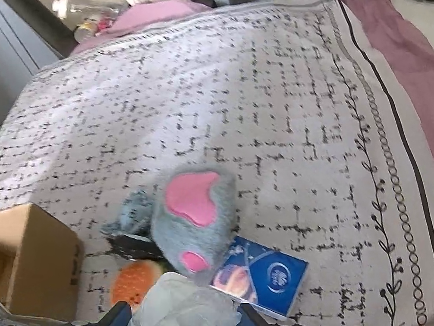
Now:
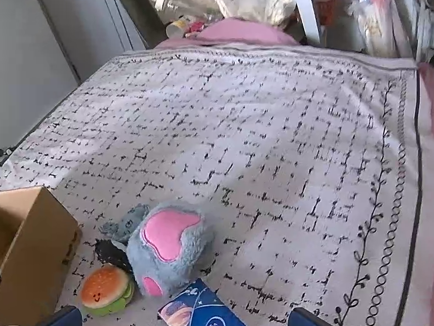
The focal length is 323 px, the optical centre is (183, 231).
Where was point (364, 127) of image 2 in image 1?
[313, 58]
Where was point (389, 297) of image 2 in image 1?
[408, 192]
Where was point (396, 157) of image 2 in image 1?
[355, 75]
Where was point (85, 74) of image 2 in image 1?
[3, 109]
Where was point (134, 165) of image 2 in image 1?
[105, 161]
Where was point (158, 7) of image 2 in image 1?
[62, 16]
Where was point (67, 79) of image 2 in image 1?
out of view
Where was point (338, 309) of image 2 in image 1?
[374, 217]
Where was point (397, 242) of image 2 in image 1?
[391, 145]
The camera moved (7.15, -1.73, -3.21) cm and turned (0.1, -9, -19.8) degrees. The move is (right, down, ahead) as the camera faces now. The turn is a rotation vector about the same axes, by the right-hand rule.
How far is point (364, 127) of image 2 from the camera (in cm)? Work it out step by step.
Match in image 1: (313, 58)
Lens distortion: too large to triangulate
Estimated depth ~ 40.2 cm
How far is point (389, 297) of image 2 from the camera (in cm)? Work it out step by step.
Match in image 1: (408, 192)
Lens distortion: too large to triangulate
Estimated depth ~ 26.5 cm
